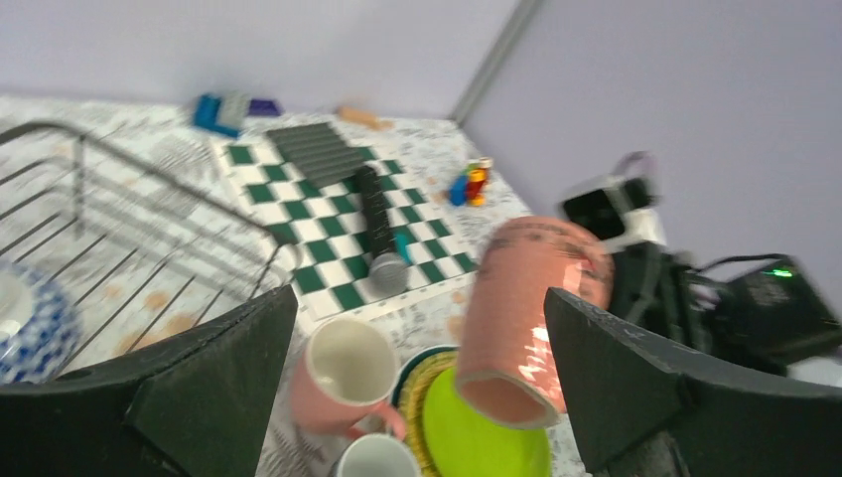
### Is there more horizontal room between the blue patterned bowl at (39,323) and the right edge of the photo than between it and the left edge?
yes

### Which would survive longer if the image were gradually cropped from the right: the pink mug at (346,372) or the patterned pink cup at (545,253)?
the pink mug

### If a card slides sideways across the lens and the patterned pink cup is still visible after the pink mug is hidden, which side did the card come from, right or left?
left

